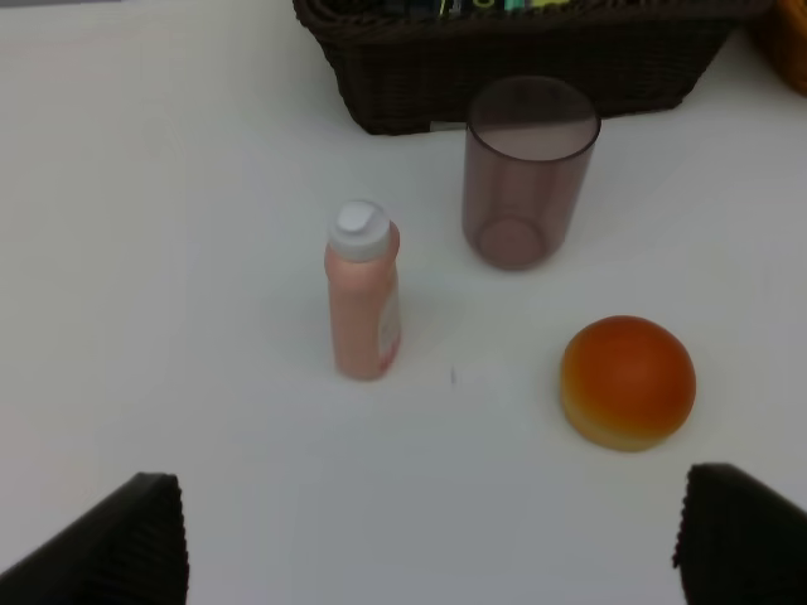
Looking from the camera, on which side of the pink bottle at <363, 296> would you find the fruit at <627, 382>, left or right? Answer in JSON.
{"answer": "right"}

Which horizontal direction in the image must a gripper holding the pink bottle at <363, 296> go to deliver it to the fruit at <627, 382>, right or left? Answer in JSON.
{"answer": "right"}

